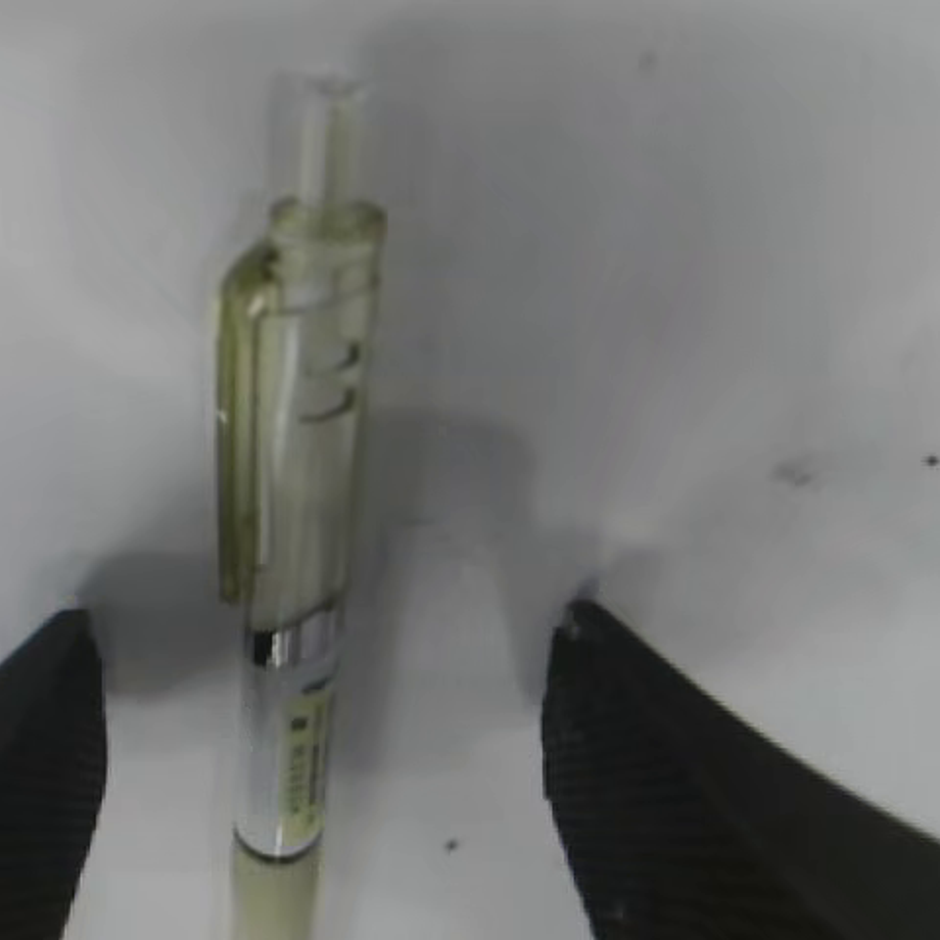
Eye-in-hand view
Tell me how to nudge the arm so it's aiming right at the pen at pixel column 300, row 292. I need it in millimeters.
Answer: 2 left; 48 up
